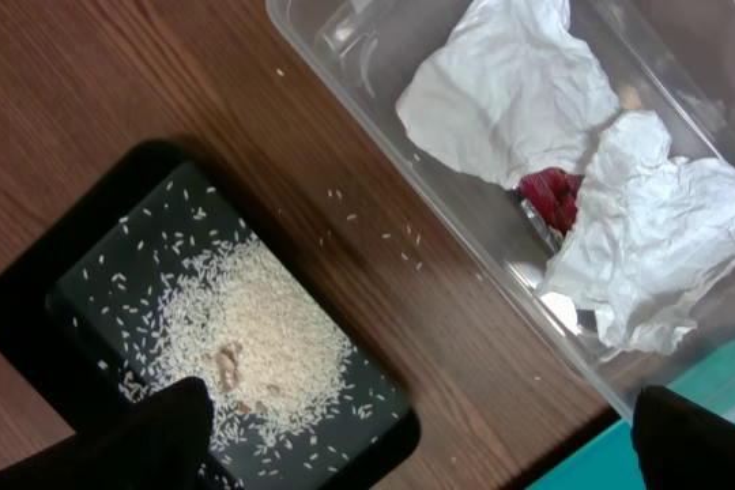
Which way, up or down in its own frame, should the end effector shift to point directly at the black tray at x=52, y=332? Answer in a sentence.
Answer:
It's down in the gripper's frame.
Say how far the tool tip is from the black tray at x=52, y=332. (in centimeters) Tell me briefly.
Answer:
Around 36.6 centimeters to the black tray.
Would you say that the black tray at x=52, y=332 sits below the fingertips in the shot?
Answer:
No.
